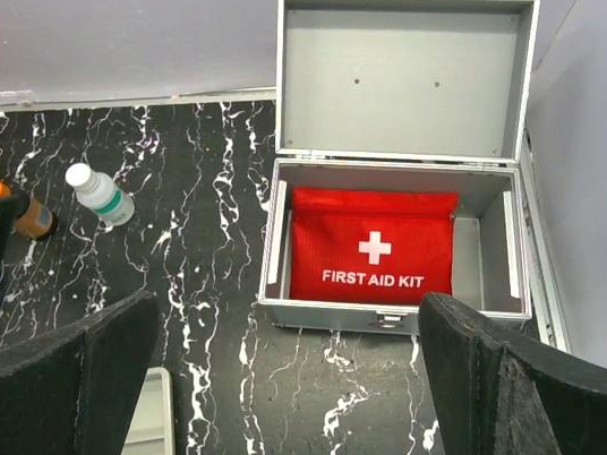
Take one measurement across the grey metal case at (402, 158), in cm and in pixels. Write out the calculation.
Actual size ~ 24.7 cm
Endpoints: (280, 155), (518, 161)
Size in the image = sqrt((518 - 280)**2 + (161 - 155)**2) = 238 px
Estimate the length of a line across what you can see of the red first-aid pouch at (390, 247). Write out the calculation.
Actual size ~ 18.1 cm
Endpoints: (292, 244), (451, 249)
Size in the image = sqrt((451 - 292)**2 + (249 - 244)**2) = 159 px
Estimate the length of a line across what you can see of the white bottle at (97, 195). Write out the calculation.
Actual size ~ 4.3 cm
Endpoints: (88, 208), (110, 179)
Size in the image = sqrt((110 - 88)**2 + (208 - 179)**2) = 36 px
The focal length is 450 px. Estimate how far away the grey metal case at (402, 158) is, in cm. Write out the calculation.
Depth = focal length * actual size / size in the image = 450 * 24.7 / 238 = 46.7 cm
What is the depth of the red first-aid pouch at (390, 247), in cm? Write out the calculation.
Depth = focal length * actual size / size in the image = 450 * 18.1 / 159 = 51.2 cm
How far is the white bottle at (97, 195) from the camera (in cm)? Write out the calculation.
Depth = focal length * actual size / size in the image = 450 * 4.3 / 36 = 53.8 cm
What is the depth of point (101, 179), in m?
0.521
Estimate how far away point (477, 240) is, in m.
0.552
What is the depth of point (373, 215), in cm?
50.4
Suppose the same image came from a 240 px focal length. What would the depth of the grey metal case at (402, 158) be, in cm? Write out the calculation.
Depth = focal length * actual size / size in the image = 240 * 24.7 / 238 = 24.9 cm
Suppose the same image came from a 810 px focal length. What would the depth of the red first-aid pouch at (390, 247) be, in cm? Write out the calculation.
Depth = focal length * actual size / size in the image = 810 * 18.1 / 159 = 92.2 cm
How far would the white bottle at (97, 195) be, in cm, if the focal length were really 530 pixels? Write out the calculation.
Depth = focal length * actual size / size in the image = 530 * 4.3 / 36 = 63.3 cm
